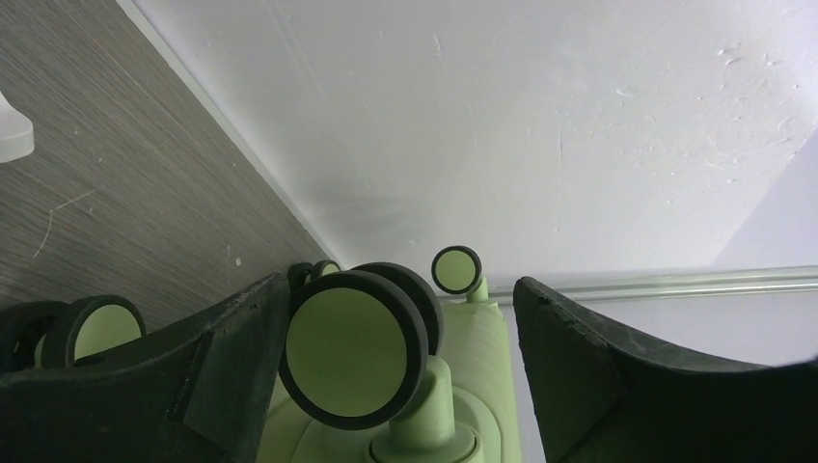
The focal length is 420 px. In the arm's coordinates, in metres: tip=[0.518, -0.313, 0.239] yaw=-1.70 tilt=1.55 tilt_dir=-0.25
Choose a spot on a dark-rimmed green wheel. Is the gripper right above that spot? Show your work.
Dark-rimmed green wheel: pixel (348, 352)
Going straight down, the gripper lands at: (399, 284)
Gap right in the image ~ -0.002 m
Gap up in the image ~ -0.024 m
Image right, in the arm's axes = (cos(yaw), sin(yaw)) = (cos(-1.70), sin(-1.70)) = (-0.129, -0.992)
Image up, in the arm's axes = (-sin(yaw), cos(yaw)) = (0.992, -0.129)
Move = gap right * image right + gap up * image up = -0.002 * (-0.129, -0.992) + (-0.024) * (0.992, -0.129) = (-0.024, 0.005) m
Goal = tip + move = (0.518, -0.313) + (-0.024, 0.005) = (0.494, -0.308) m
Length of the move = sqrt((-0.024)**2 + 0.005**2) = 0.025 m
Lined up (within 0.02 m)? 0.025 >= 0.02, so no
